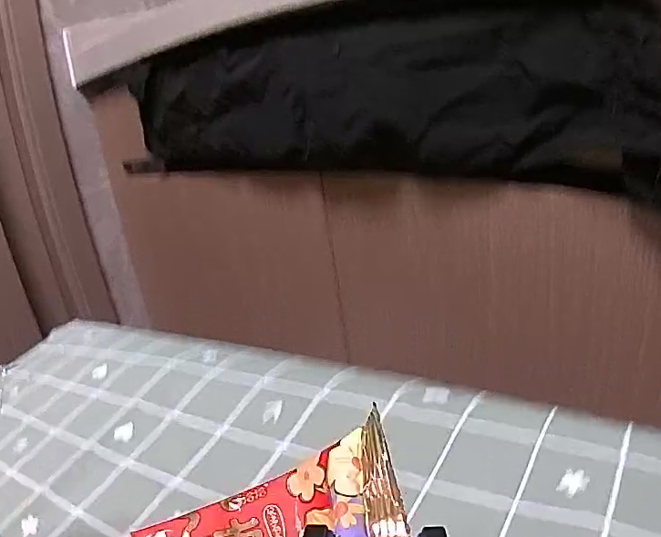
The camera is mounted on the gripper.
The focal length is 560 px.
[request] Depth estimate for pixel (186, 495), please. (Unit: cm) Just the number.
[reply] 29.4
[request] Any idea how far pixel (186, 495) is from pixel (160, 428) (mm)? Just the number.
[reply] 74
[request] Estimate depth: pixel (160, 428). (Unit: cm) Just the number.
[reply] 35.7
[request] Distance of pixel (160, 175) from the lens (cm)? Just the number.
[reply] 81.3
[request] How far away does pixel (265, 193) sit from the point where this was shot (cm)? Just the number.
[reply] 67.4
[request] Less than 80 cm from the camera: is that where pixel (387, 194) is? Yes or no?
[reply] Yes
